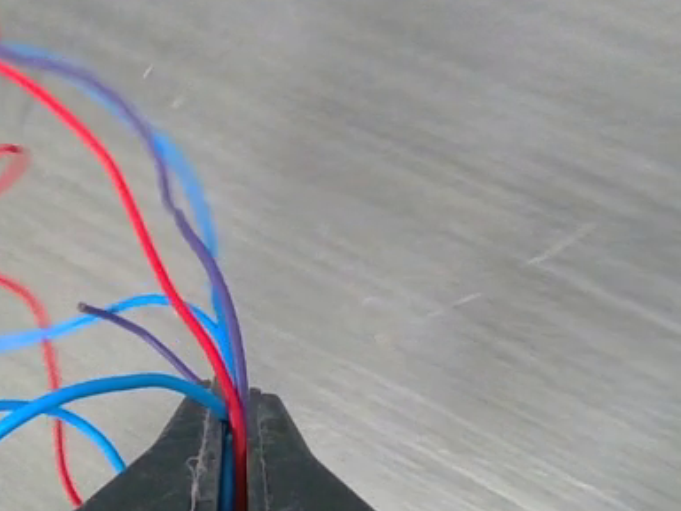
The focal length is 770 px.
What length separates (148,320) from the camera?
351mm

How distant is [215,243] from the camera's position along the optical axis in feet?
1.138

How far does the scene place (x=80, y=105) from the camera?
36.3cm

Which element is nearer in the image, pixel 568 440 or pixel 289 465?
pixel 289 465

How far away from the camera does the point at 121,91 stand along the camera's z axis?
359 mm

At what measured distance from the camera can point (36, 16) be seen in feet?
1.213

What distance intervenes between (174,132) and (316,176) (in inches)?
2.79

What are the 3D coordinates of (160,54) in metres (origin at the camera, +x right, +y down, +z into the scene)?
(-0.084, -0.093, 0.356)

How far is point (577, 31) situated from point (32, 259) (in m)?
0.263

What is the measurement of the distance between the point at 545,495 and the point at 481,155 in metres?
0.141

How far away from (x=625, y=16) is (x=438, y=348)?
0.148 metres

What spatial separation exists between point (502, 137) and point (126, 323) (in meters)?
0.186

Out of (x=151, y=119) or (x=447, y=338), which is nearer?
(x=447, y=338)

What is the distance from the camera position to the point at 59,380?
1.176 ft

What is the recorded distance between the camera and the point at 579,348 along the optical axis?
1.038ft

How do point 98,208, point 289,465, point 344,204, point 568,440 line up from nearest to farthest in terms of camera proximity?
point 289,465 < point 568,440 < point 344,204 < point 98,208

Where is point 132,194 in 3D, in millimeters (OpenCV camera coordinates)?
(-99, -29, 356)

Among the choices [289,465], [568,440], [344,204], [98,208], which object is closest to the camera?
[289,465]

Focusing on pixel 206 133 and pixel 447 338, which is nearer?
pixel 447 338

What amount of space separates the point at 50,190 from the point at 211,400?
26.9 cm

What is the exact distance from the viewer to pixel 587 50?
0.322m

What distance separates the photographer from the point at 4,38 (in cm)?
37.3

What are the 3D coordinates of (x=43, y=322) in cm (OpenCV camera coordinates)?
(-14.6, 3.2, 36.2)
